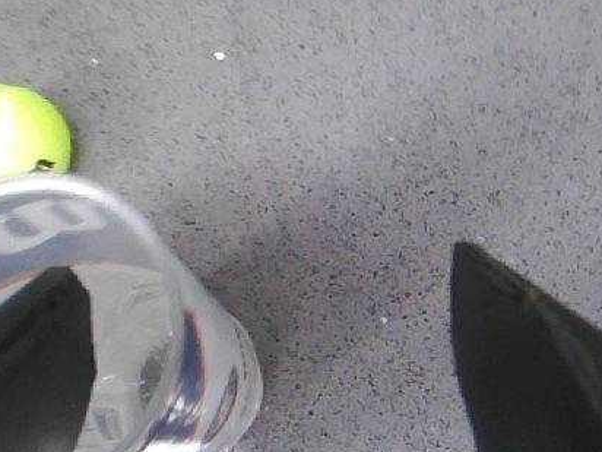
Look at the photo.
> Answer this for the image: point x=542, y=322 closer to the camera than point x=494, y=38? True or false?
True.
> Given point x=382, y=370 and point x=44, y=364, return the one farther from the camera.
Point x=382, y=370.
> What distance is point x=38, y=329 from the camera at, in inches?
3.7 inches.
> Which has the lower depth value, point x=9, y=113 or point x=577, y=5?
Point x=9, y=113.
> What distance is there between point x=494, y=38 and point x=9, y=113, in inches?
10.4 inches.
